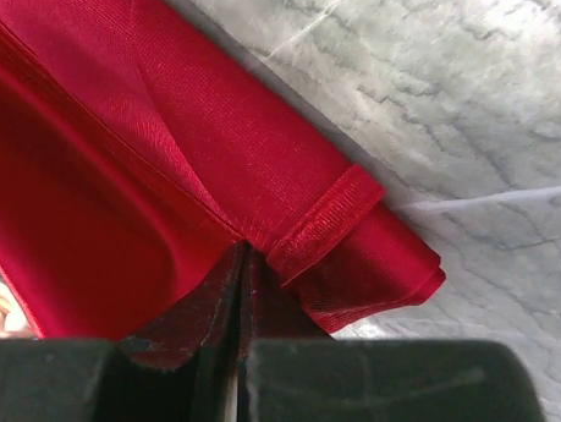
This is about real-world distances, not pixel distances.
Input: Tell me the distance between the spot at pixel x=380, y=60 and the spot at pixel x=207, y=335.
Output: 5.4 cm
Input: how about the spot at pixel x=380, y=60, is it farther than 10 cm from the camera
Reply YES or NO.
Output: NO
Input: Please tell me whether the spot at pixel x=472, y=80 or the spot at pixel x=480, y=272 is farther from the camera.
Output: the spot at pixel x=480, y=272
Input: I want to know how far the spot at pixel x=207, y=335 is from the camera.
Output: 8.0 cm
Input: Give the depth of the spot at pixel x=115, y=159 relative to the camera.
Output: 13.7 cm
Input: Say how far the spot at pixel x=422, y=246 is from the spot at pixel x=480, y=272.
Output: 1.2 cm
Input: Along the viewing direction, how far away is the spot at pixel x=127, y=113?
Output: 12.1 cm
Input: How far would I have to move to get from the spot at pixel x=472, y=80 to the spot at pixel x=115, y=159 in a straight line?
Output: 10.1 cm
